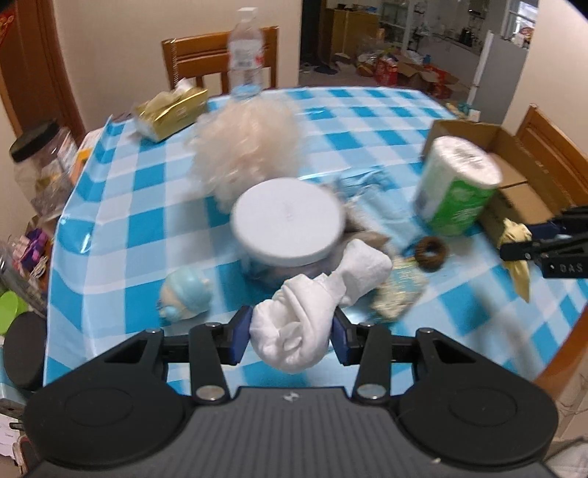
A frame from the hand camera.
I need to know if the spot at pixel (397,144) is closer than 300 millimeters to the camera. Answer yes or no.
No

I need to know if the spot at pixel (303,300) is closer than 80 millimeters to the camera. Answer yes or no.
No

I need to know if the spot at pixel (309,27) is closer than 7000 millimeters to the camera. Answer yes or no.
Yes

